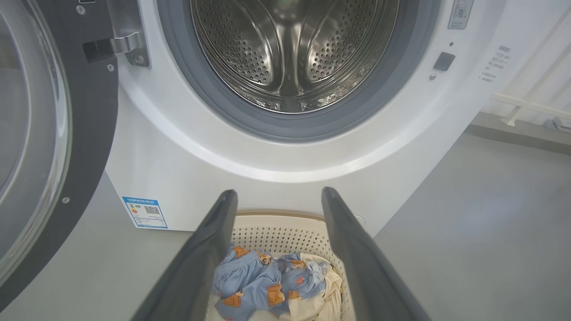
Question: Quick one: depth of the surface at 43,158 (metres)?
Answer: 0.182

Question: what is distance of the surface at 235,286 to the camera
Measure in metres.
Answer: 0.382

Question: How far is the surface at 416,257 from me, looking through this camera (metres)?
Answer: 0.575

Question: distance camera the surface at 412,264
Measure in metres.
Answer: 0.557

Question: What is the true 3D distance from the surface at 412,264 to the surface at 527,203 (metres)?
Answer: 0.689

